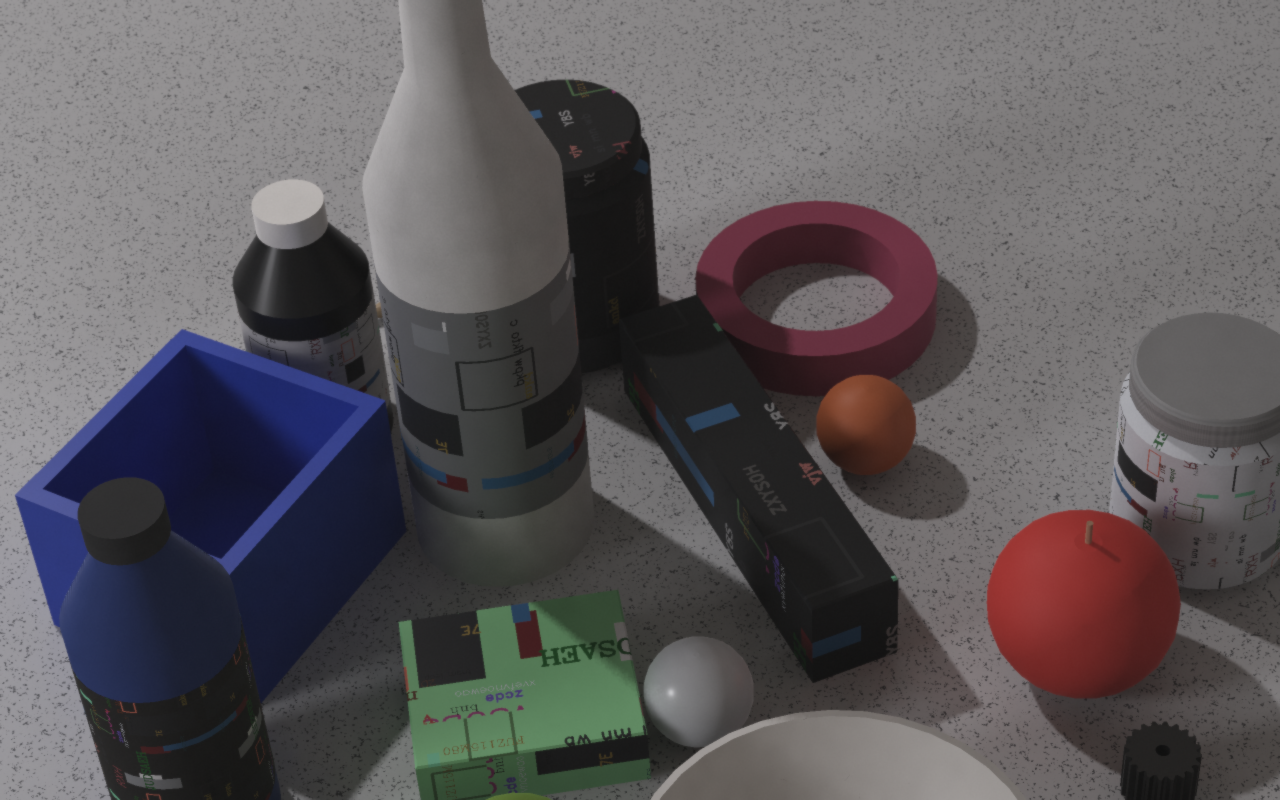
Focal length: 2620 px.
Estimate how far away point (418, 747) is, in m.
0.99
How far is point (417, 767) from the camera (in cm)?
98.5
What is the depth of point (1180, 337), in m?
1.04
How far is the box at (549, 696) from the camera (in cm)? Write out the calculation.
Real span ≈ 8.8 cm
Edge pixels: (409, 717), (636, 684)
Span in the image = √((636 - 409)² + (717 - 684)²) = 229 px
Distance = focal length × real span / span in the image = 2620 × 8.8 / 229 = 100.7 cm
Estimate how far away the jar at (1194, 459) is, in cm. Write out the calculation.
Real span ≈ 11.1 cm
Edge pixels: (1194, 314), (1194, 588)
Span in the image = 588 - 314 = 274 px
Distance = focal length × real span / span in the image = 2620 × 11.1 / 274 = 106.1 cm
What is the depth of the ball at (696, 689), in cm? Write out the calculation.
Real span ≈ 4.2 cm
Edge pixels: (649, 715), (746, 664)
Span in the image = √((746 - 649)² + (715 - 664)²) = 110 px
Distance = focal length × real span / span in the image = 2620 × 4.2 / 110 = 100.0 cm
